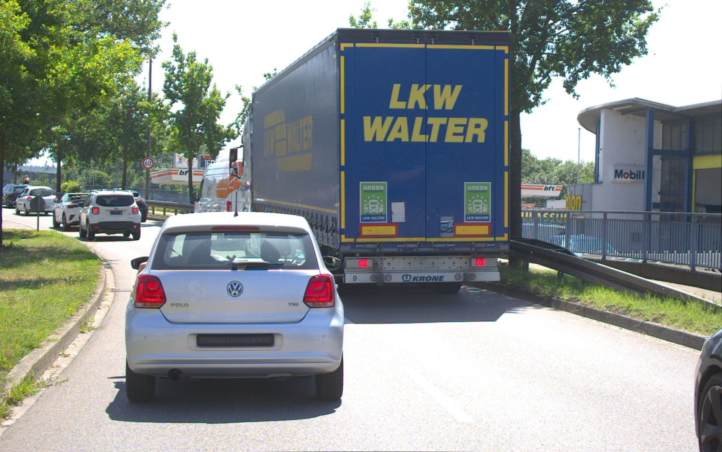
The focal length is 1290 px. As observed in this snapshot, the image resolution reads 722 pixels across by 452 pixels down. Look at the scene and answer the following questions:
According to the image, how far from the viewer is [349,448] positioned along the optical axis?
26.7ft

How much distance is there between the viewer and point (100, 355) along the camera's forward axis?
13.0 meters

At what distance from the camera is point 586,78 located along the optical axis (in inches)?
956

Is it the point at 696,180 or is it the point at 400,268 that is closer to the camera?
the point at 400,268

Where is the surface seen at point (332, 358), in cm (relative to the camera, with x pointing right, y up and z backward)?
(-19, -98, -933)

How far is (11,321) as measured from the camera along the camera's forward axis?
47.8 feet

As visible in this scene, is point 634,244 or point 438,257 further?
point 634,244

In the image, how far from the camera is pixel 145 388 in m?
9.39

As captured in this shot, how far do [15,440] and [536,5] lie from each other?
19492mm

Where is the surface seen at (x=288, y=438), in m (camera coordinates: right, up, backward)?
(-0.46, -1.43, -8.59)

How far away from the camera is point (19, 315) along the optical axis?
14.9m

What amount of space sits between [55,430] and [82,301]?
8460mm

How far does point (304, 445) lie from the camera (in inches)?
325

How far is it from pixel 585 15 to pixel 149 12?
13954 millimetres

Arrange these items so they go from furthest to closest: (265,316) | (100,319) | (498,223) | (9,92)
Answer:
1. (9,92)
2. (498,223)
3. (100,319)
4. (265,316)

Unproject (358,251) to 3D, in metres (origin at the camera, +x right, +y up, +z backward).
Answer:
(-0.01, -0.43, -18.49)

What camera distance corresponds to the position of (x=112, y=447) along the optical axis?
8119mm

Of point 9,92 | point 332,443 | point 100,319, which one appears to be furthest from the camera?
point 9,92

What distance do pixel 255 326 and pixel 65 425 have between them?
58.6 inches

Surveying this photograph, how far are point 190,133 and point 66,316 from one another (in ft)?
148

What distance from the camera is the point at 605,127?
55653 mm

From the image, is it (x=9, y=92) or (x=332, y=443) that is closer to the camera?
(x=332, y=443)

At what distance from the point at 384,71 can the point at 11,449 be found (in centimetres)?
1121
